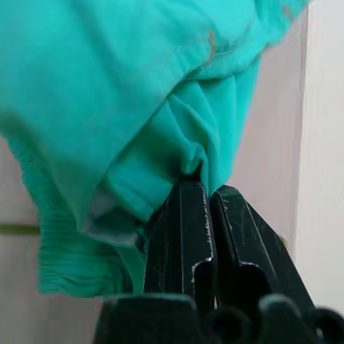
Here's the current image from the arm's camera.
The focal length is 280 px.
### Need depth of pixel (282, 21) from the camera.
127 millimeters

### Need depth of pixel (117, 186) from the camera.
86 millimeters

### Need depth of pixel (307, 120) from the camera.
220 millimeters

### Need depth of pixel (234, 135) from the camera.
103 millimeters

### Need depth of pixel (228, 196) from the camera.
77 millimeters

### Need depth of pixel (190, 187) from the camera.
78 millimeters

